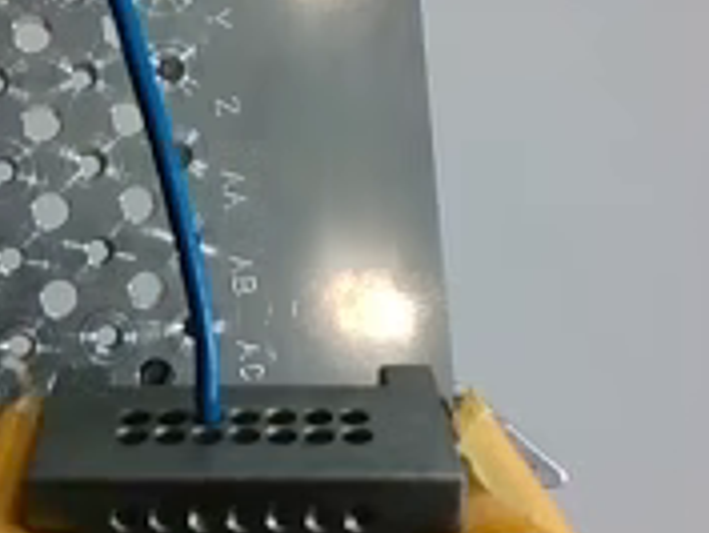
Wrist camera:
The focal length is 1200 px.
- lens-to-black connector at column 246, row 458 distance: 0.120 m.
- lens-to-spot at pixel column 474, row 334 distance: 0.312 m.
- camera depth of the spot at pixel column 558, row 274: 0.315 m.
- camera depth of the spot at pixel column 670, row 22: 0.317 m.
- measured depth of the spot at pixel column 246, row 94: 0.278 m.
